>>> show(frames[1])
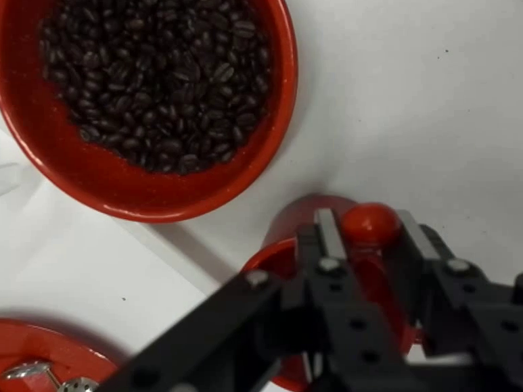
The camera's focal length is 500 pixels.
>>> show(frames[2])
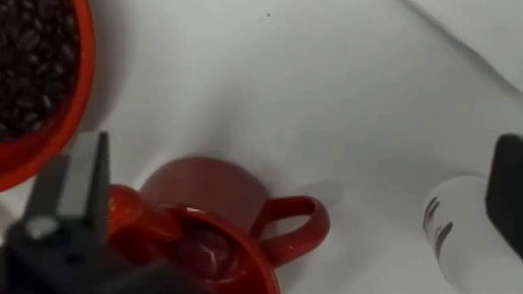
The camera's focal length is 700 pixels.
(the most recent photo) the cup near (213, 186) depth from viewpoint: 34.5 centimetres
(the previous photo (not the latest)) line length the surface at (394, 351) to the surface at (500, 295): 4.5 centimetres
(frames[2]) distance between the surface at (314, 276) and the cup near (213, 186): 8.9 centimetres
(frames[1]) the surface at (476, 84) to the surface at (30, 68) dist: 24.6 centimetres
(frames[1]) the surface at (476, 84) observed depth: 26.9 centimetres
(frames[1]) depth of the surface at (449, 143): 28.0 centimetres
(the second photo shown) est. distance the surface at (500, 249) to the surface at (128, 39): 20.0 centimetres
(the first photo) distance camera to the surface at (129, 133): 29.8 centimetres
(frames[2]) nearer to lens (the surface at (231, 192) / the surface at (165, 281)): The surface at (165, 281)
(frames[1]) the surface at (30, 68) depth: 27.8 centimetres
